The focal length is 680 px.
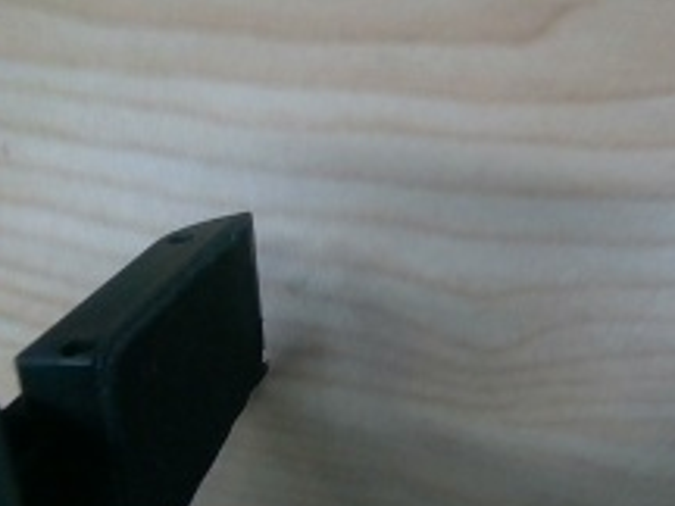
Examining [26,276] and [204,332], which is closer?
[204,332]

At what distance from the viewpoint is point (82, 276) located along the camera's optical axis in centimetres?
12.1

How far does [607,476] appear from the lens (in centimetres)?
9.0

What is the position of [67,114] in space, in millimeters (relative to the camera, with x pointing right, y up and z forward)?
(-49, 26, 137)

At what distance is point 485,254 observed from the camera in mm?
108

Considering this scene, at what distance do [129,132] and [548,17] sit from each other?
0.269 feet

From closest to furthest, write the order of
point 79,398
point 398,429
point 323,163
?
1. point 79,398
2. point 398,429
3. point 323,163

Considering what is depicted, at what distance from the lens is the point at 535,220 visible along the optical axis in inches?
4.28

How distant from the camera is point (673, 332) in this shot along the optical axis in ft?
0.315

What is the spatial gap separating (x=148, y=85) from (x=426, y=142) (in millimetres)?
55

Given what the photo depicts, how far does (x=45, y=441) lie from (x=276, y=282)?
51 millimetres

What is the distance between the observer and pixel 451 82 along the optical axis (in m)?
0.124

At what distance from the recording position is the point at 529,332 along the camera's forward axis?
10.1cm

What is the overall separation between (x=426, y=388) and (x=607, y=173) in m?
0.048

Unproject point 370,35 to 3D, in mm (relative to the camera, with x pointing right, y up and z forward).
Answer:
(7, 43, 132)

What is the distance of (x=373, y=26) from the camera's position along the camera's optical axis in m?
0.133

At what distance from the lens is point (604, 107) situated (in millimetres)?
115

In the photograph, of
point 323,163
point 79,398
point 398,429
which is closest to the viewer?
point 79,398

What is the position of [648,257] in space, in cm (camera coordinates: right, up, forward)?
(5.0, -0.1, 10.2)

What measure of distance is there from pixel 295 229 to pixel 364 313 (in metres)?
0.020

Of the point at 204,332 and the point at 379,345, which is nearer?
the point at 204,332

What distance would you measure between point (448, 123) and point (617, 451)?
0.204 feet
